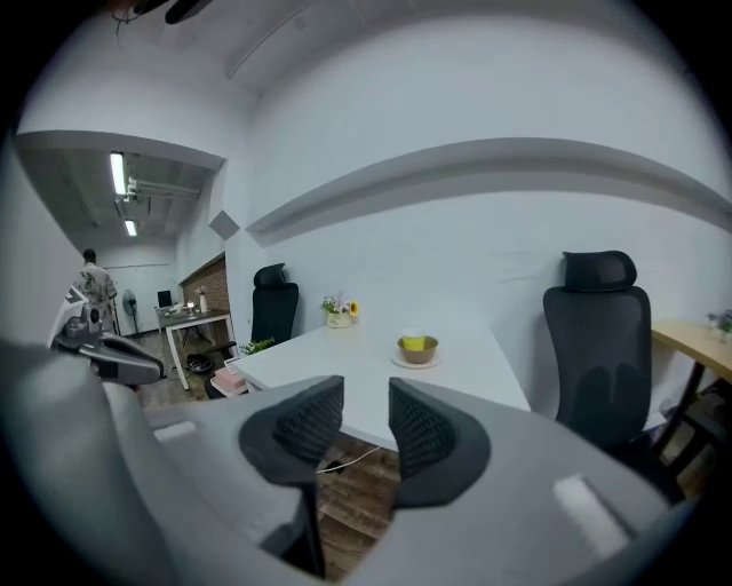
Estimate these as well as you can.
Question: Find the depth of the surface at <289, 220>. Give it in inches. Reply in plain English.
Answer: The surface at <289, 220> has a depth from the camera of 43.5 in.

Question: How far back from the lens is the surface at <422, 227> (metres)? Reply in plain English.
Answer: The range from the camera to the surface at <422, 227> is 0.714 m.

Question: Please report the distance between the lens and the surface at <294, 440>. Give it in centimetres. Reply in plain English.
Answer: Measured from the camera, the surface at <294, 440> is 6.4 cm away.

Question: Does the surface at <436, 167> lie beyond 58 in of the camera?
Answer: No

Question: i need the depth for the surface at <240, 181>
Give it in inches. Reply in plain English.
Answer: The surface at <240, 181> appears at a camera distance of 42.4 in.

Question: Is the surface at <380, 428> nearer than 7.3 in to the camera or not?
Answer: No

